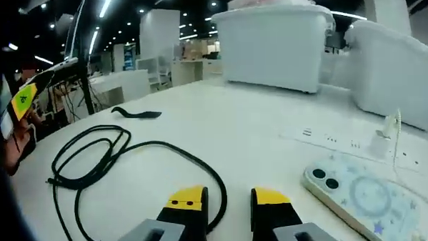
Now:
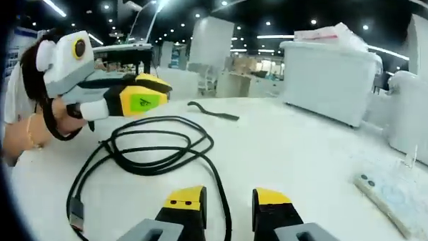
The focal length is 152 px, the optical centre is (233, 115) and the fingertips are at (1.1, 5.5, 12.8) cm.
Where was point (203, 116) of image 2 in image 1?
[125, 120]
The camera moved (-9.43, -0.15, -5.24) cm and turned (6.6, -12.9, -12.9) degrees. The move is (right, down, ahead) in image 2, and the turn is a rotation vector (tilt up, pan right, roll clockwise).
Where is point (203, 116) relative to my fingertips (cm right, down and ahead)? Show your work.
Same point in image 1: (125, 120)
Lens distortion: too large to triangulate
Estimated depth ~ 35.3 cm
Right of the camera ~ -7.2 cm
Down from the camera ~ 0.2 cm
From the fingertips = (right, down, depth) - fingertips = (-7.2, 0.2, 35.3) - (1.1, 5.5, 12.8) = (-8.3, -5.3, 22.5) cm
Between the fingers? no
